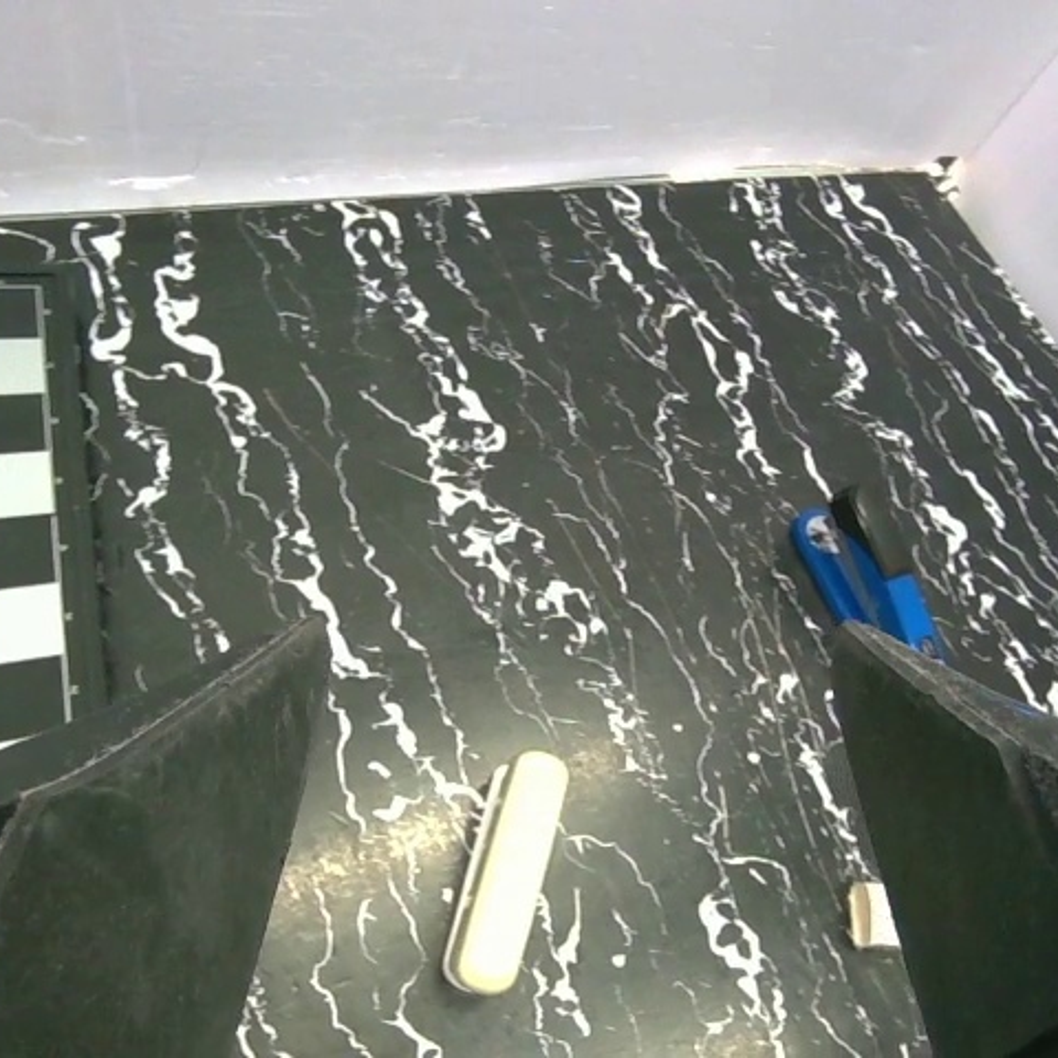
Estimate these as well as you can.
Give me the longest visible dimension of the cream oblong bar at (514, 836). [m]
Approximately 0.104 m.
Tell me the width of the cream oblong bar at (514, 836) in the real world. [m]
Approximately 0.035 m.
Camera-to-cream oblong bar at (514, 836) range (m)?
Approximately 0.386 m.
